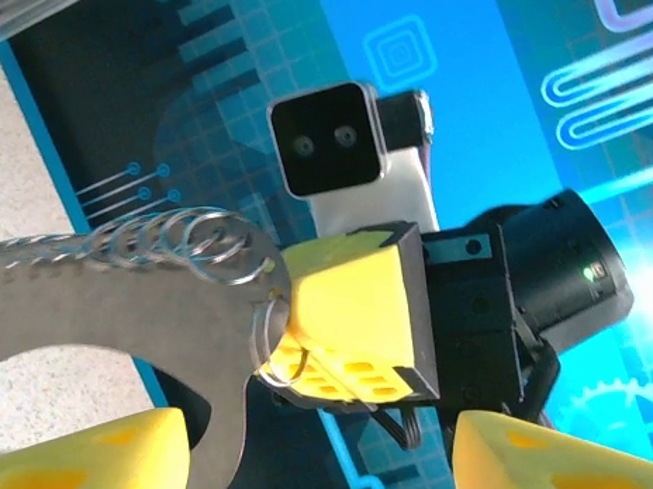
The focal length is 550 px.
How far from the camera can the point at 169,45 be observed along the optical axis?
703 millimetres

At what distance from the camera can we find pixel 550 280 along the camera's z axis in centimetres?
26.2

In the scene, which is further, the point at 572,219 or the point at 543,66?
the point at 543,66

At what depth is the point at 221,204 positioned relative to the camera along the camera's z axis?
0.732 metres

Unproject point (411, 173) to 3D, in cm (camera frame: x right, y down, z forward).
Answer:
(3.5, -2.9, 22.7)

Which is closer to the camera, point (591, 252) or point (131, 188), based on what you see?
point (591, 252)

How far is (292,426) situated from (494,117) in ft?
1.618

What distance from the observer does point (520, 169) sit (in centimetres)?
66.6

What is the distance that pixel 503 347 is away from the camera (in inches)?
7.63

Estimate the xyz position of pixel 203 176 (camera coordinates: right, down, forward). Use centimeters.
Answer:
(-16.5, -9.1, 72.8)

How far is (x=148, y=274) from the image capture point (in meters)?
0.122

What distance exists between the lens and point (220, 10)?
0.684 meters

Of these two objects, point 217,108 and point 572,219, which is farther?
point 217,108

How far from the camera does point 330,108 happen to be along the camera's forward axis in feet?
0.701

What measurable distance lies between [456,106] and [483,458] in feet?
2.070

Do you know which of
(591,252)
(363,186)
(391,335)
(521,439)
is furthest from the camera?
(591,252)

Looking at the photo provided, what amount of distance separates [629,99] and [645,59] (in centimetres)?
4.5

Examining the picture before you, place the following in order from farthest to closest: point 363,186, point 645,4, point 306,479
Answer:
point 306,479 → point 645,4 → point 363,186

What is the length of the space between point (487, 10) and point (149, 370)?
25.32 inches

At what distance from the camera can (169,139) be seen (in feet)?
2.383

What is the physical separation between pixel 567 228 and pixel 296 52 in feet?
1.645

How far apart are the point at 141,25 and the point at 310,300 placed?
680 mm

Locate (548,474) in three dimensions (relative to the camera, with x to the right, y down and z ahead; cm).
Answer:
(2.8, 2.9, 7.0)
